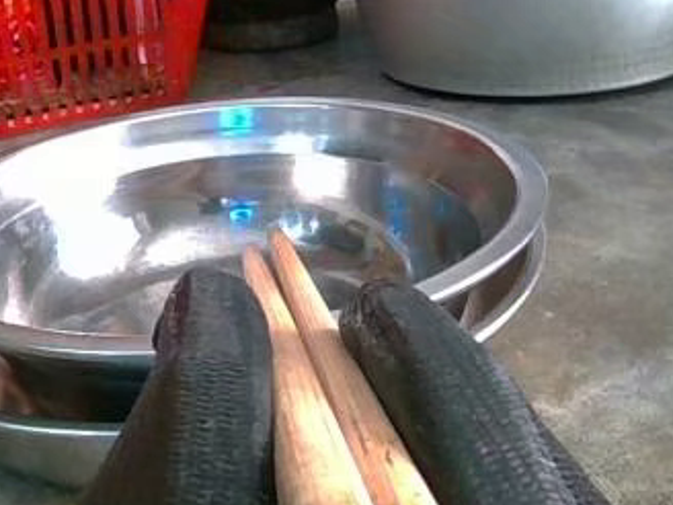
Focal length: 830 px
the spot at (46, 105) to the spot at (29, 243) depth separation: 7.5 in
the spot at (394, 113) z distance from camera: 9.9 in
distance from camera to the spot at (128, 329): 9.0 in
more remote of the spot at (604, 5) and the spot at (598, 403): The spot at (604, 5)
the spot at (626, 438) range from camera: 7.8 in
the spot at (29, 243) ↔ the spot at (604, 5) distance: 11.3 in
